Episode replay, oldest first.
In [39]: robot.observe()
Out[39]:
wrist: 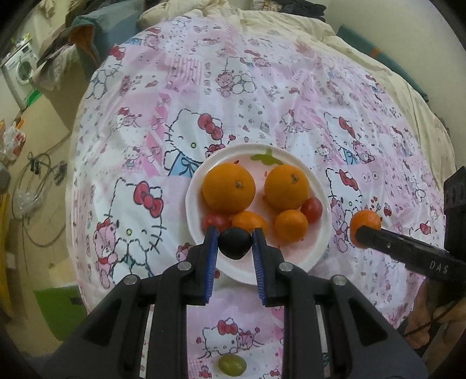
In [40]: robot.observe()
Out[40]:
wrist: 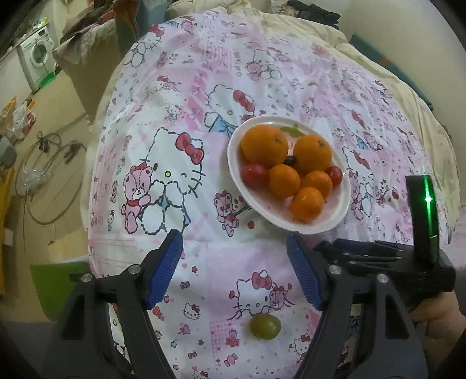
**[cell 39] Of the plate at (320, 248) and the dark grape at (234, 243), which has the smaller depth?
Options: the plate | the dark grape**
the dark grape

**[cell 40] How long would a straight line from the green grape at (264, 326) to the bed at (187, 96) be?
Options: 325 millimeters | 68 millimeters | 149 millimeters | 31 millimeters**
325 millimeters

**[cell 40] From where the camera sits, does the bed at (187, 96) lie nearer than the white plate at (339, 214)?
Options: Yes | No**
No

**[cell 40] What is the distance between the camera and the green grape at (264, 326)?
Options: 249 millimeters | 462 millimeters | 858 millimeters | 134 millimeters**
134 millimeters

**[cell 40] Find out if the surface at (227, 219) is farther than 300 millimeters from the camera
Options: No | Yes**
No

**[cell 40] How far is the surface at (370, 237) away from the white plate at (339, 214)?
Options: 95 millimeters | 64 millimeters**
95 millimeters

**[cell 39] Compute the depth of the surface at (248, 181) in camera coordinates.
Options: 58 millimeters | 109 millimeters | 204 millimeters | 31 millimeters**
204 millimeters

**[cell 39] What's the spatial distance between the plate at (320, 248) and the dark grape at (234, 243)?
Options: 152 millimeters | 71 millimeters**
152 millimeters

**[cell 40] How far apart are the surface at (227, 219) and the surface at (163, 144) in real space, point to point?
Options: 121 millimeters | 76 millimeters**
121 millimeters

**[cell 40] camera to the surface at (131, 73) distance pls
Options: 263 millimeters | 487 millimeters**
263 millimeters

